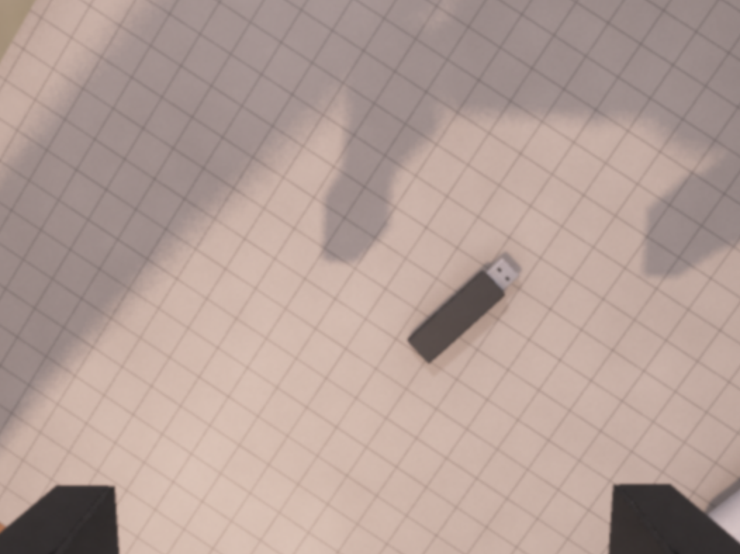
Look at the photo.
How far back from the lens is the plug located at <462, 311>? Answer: 20.2 centimeters.
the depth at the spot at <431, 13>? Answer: 20.1 centimeters.
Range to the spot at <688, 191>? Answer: 20.0 centimeters.
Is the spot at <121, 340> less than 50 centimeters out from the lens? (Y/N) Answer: Y.
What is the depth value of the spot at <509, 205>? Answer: 20.4 centimeters.
